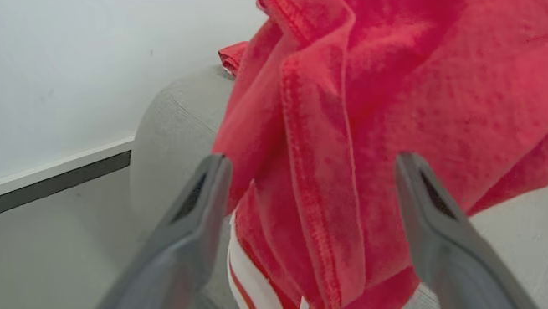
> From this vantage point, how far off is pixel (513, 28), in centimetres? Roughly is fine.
Approximately 13 centimetres
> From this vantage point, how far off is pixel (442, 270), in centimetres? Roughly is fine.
Approximately 8 centimetres
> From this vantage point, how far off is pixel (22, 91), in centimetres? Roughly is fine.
Approximately 66 centimetres
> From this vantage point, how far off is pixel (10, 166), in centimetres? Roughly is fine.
Approximately 71 centimetres
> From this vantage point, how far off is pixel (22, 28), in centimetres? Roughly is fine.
Approximately 61 centimetres
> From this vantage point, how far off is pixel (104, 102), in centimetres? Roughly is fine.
Approximately 77 centimetres
